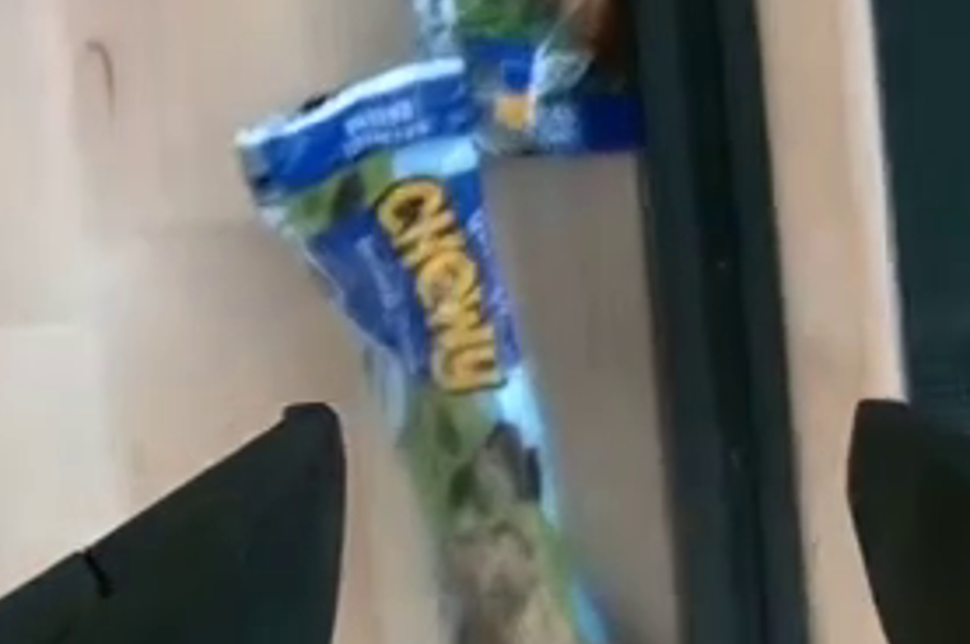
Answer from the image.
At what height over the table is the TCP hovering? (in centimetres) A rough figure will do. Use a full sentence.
The fingertips are 9 centimeters off the table.

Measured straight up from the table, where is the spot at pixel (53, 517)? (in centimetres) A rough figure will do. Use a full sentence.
Measured up from the table, the spot at pixel (53, 517) is at 0 centimeters.

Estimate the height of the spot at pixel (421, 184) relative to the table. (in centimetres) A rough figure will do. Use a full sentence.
The spot at pixel (421, 184) is 2 centimeters above the table.

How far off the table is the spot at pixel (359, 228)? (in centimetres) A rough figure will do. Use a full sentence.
Measured up from the table, the spot at pixel (359, 228) is at 2 centimeters.

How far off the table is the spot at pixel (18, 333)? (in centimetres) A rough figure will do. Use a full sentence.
Measured up from the table, the spot at pixel (18, 333) is at 0 centimeters.

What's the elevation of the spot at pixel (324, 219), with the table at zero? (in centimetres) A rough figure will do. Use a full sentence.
Relative to the table, the height of the spot at pixel (324, 219) is 2 centimeters.

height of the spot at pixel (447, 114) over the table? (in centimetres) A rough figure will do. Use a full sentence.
The spot at pixel (447, 114) is 2 centimeters above the table.

